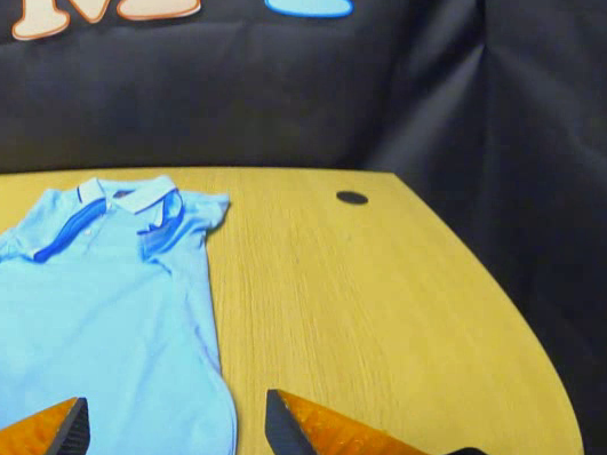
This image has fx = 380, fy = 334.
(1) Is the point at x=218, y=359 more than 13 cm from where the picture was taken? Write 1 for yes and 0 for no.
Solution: 1
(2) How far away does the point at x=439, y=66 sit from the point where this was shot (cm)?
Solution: Somewhere near 72.5 cm.
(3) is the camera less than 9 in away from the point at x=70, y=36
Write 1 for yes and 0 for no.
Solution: 0
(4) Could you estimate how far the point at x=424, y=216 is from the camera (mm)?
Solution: About 601 mm.
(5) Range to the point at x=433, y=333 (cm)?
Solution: 35.5 cm.
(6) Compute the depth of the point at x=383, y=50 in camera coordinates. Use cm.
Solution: Depth: 66.5 cm.
